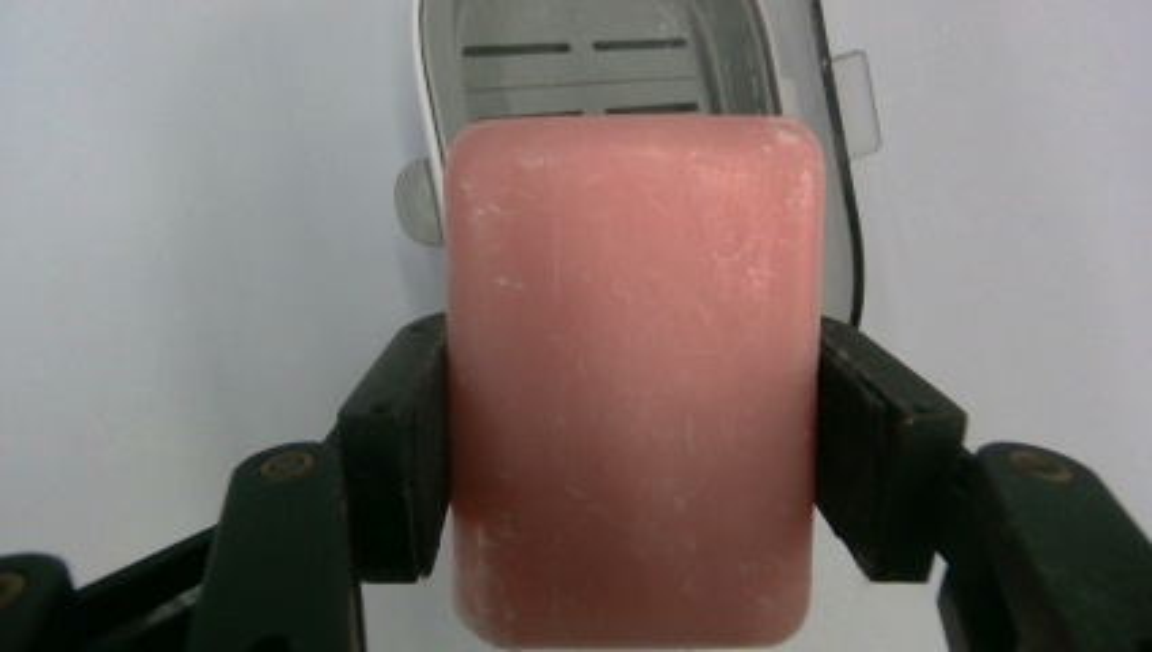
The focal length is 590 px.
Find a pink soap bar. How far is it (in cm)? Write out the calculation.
Pixel: (634, 224)
Opposite edges: (449, 381), (813, 381)
Apparent span = 813 - 449 = 364 px
True span ~ 4.7 cm
Depth = focal length * true span / apparent span = 590 * 4.7 / 364 = 7.6 cm
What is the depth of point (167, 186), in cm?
16.9
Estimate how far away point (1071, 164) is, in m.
0.186
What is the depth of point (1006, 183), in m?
0.184
